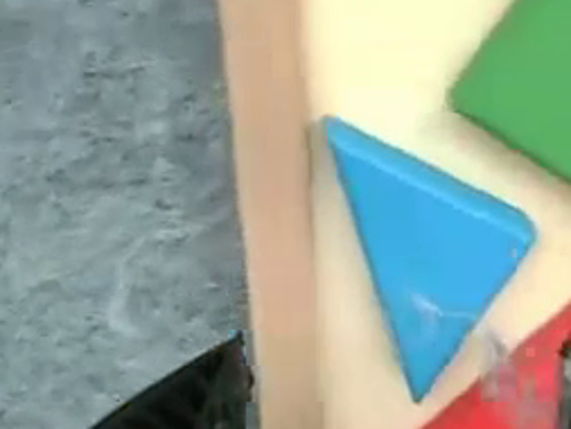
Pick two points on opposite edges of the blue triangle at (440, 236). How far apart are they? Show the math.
Physical size ≈ 2.3 cm
Endpoints: (366, 262), (520, 210)
Size in the image = √((520 - 366)² + (262 - 210)²) = 163 px
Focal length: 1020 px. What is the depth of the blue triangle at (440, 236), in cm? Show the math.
Depth = focal length × physical size / size in the image = 1020 × 2.3 / 163 = 14.4 cm
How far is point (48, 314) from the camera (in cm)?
16.3
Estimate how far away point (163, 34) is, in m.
0.143
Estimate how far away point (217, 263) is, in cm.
15.8
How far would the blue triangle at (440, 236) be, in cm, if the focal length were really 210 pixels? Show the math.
Depth = focal length × physical size / size in the image = 210 × 2.3 / 163 = 3.0 cm
